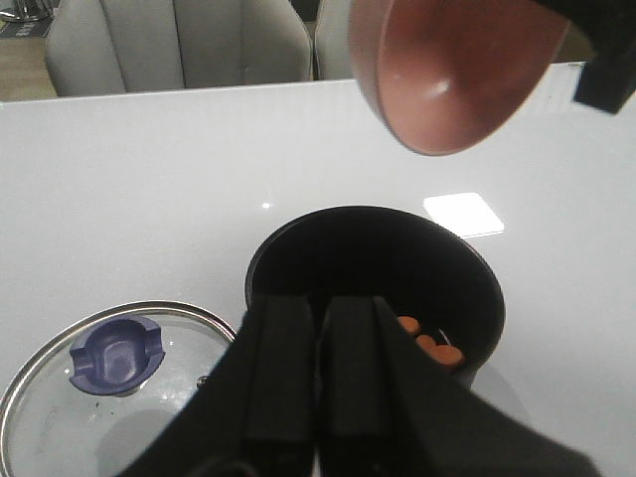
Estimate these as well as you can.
From the viewpoint of this photo, pixel [21, 407] is 35 centimetres away.
The camera sees pixel [394, 153] at a depth of 65 centimetres.
The depth of pixel [222, 100] is 76 centimetres.
